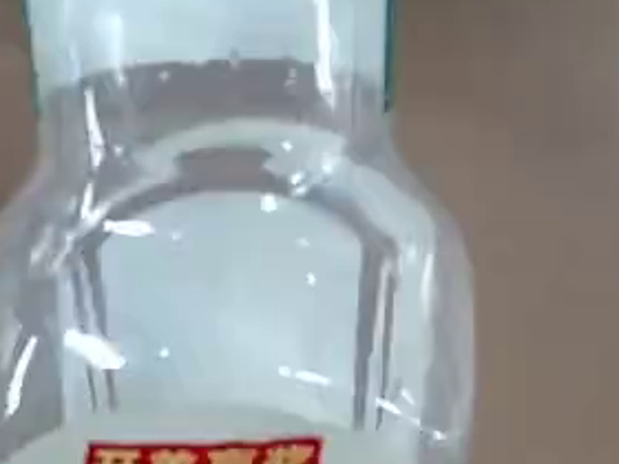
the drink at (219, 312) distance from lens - 0.128 metres.
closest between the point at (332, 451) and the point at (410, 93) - The point at (332, 451).
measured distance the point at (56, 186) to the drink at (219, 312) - 0.051 metres.
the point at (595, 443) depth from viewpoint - 0.567 metres.
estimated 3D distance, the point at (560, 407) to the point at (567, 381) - 0.018 metres.
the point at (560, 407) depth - 0.568 metres.
